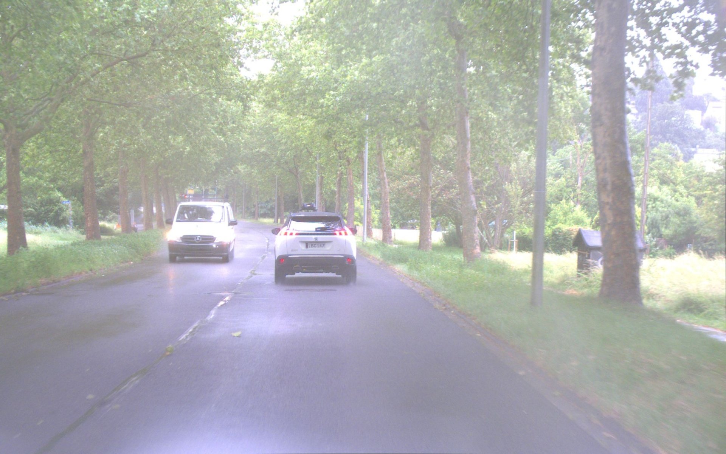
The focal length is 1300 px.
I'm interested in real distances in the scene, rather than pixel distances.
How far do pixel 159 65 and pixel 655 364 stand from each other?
3261 cm

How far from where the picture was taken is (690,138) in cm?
791

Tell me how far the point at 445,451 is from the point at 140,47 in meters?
33.1

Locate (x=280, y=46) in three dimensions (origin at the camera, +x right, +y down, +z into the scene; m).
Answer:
(-3.05, -6.66, 49.38)

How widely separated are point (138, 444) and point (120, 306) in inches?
493

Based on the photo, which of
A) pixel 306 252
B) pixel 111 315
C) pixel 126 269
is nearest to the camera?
pixel 111 315

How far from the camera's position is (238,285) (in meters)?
26.8

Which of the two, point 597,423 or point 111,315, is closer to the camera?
point 597,423

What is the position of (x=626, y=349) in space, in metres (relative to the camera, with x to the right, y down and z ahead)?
(2.67, 1.26, 13.02)

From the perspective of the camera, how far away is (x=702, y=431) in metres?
8.35

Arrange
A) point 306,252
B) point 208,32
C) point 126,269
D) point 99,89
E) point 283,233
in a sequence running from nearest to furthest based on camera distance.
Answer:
point 306,252
point 283,233
point 126,269
point 208,32
point 99,89

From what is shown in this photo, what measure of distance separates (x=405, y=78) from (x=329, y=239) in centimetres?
1526

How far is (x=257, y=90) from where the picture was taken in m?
59.5

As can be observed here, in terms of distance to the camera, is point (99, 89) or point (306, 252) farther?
point (99, 89)

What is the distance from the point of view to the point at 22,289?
2337 cm

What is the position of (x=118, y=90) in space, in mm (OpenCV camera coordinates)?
(-8862, -4769, 47321)

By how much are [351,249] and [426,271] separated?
423 centimetres

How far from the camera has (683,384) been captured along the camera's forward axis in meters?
10.8

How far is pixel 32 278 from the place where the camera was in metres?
25.5

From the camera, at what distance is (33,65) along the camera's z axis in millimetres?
38826

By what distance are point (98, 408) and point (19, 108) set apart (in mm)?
32220

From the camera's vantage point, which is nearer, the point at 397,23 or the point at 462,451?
the point at 462,451

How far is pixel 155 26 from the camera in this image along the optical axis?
135ft
